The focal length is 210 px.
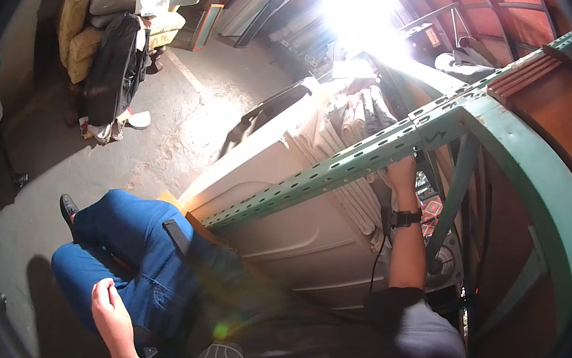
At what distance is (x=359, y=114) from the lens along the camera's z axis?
19.80 inches

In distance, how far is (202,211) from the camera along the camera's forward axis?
689 millimetres

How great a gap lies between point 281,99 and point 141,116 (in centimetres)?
114.7

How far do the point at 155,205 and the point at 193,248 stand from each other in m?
0.150

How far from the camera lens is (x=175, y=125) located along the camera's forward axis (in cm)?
139.9

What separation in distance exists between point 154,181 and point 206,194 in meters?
0.736

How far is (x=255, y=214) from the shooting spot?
0.530 meters

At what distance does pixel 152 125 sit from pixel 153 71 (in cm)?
62.4

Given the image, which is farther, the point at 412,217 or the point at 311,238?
the point at 311,238

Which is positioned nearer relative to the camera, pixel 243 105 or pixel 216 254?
pixel 216 254

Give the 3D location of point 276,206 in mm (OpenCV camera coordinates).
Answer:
(-23, 63, 478)

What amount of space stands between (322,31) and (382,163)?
4200mm

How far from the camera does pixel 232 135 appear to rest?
1839 millimetres

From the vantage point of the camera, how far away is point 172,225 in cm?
41.9

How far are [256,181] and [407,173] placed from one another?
0.380 m

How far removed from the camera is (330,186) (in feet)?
1.378

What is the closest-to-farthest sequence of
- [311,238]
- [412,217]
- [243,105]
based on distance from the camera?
[412,217]
[311,238]
[243,105]

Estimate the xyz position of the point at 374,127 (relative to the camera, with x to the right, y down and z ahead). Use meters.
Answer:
(0.207, -0.118, 0.445)

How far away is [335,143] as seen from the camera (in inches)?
19.53

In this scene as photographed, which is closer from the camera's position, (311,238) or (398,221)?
(398,221)

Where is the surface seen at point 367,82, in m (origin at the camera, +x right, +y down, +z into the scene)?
(0.450, -0.531, 1.002)

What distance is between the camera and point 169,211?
453 millimetres

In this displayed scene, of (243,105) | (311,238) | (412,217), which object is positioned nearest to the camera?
(412,217)
